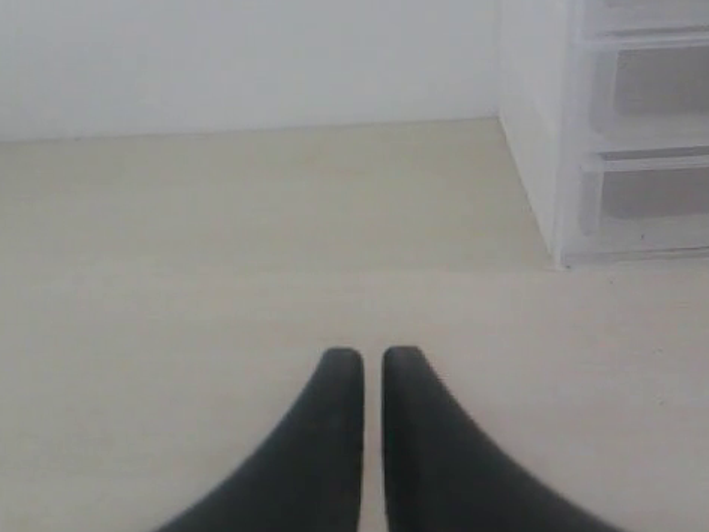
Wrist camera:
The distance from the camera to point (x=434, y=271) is 0.472 m.
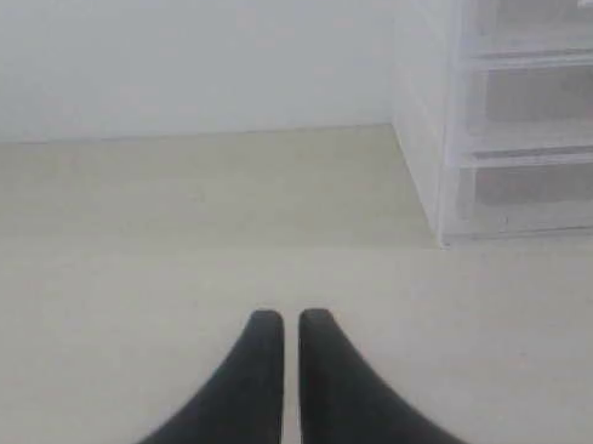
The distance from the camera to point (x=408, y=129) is 0.568 m.
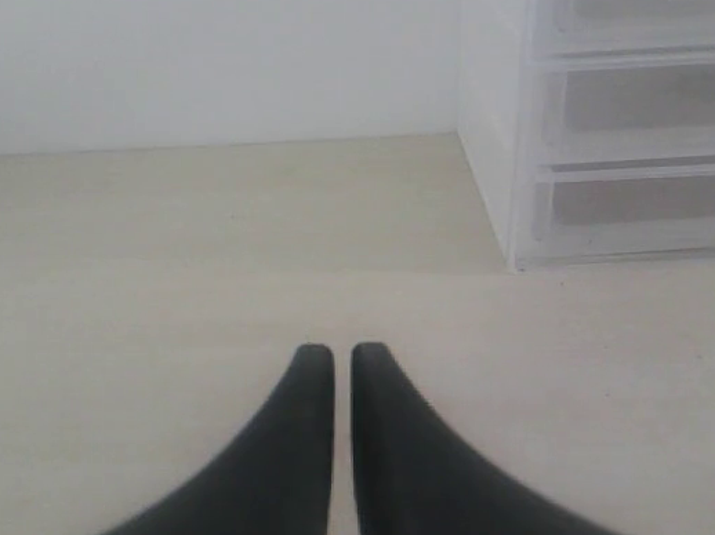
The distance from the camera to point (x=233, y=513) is 0.065 m.
